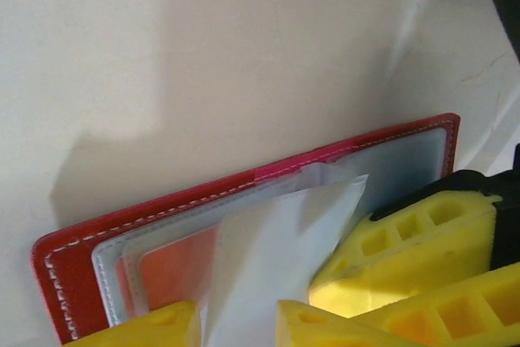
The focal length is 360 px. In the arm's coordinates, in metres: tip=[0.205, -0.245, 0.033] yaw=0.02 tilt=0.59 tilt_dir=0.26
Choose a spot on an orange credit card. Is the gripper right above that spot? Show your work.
Orange credit card: at (178, 267)
Spot straight below the gripper: (214, 295)
Offset right in the image ~ -0.011 m
Offset up in the image ~ 0.013 m
Image right, in the arm's axes = (cos(yaw), sin(yaw)) = (cos(0.02), sin(0.02)) = (1.000, 0.020)
Image up, in the arm's axes = (-sin(yaw), cos(yaw)) = (-0.020, 1.000)
Move = offset right * image right + offset up * image up = -0.011 * (1.000, 0.020) + 0.013 * (-0.020, 1.000) = (-0.011, 0.013) m
New position = tip + move = (0.205, -0.245) + (-0.011, 0.013) = (0.194, -0.232) m
Distance to move = sqrt((-0.011)**2 + 0.013**2) = 0.017 m
Lined up (within 0.02 m)? 0.017 < 0.02, so yes
